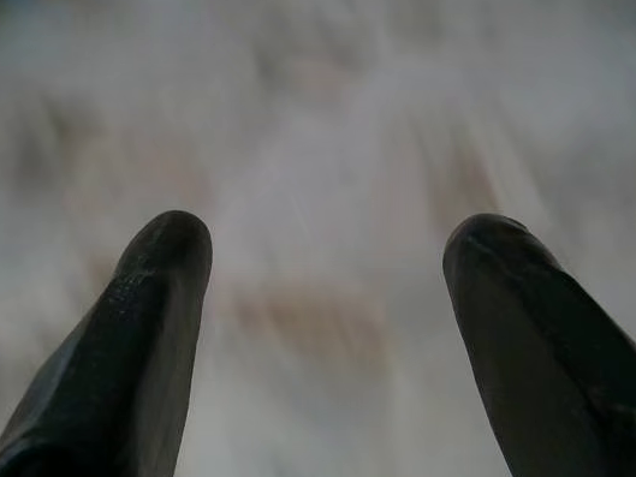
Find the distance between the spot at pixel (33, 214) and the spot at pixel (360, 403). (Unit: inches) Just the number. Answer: 30.3
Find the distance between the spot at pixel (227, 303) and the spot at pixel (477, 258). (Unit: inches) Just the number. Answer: 30.8
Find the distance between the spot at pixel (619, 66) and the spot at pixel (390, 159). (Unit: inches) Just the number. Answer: 19.4
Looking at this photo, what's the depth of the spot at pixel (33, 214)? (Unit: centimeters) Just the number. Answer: 99.2
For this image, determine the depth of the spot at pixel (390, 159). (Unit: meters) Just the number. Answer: 0.935
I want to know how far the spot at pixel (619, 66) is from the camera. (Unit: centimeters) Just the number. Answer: 96.3
